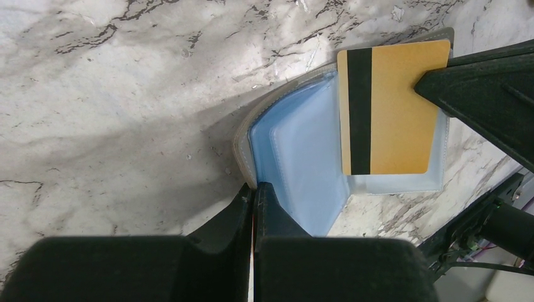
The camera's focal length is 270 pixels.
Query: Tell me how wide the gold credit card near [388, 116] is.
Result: 2.0 inches.
